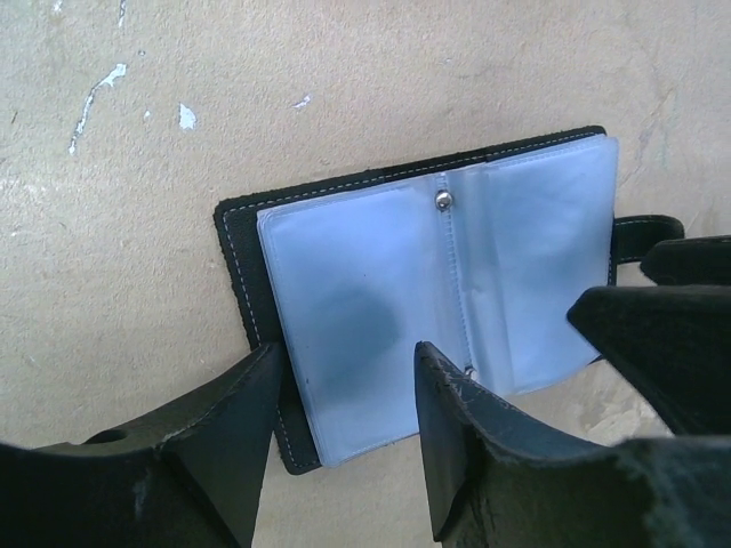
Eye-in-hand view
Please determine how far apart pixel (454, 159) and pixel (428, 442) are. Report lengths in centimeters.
Approx. 10.0 cm.

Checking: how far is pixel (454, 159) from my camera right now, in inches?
Approx. 6.4 in.

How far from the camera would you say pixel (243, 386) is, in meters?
Approx. 0.102 m.

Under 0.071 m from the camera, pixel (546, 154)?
No.

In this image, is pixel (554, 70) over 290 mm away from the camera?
No.

